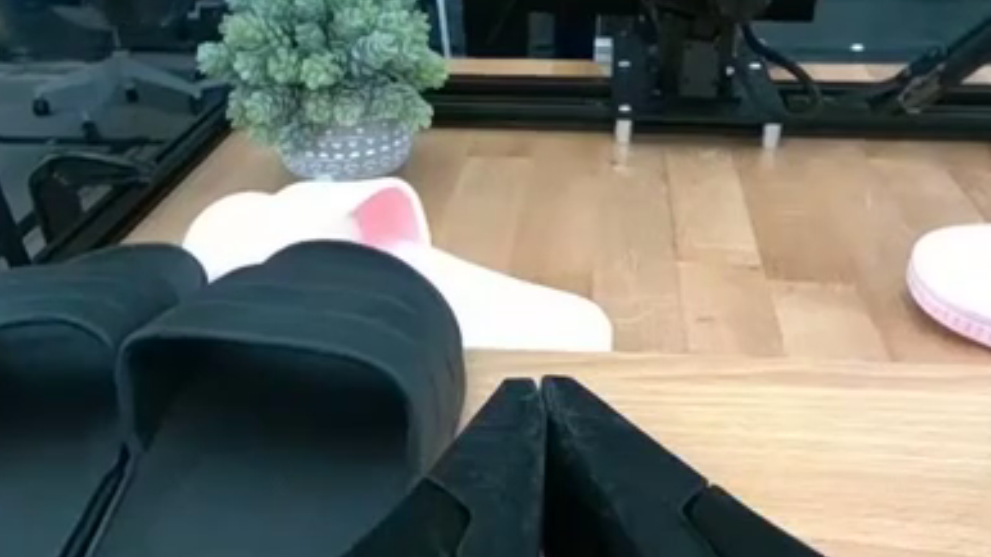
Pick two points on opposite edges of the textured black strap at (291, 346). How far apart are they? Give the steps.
Physical size ≈ 10.6 cm
Endpoints: (137, 334), (462, 360)
Size in pixels = √((462 − 137)² + (360 − 334)²) = 326 px
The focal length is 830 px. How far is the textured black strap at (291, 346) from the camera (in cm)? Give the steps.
Distance = focal length × physical size / size in pixels = 830 × 10.6 / 326 = 27.0 cm
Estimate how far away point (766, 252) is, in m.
0.483
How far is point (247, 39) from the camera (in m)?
0.496
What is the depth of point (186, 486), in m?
0.242
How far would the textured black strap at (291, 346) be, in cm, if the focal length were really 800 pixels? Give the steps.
Distance = focal length × physical size / size in pixels = 800 × 10.6 / 326 = 26.0 cm
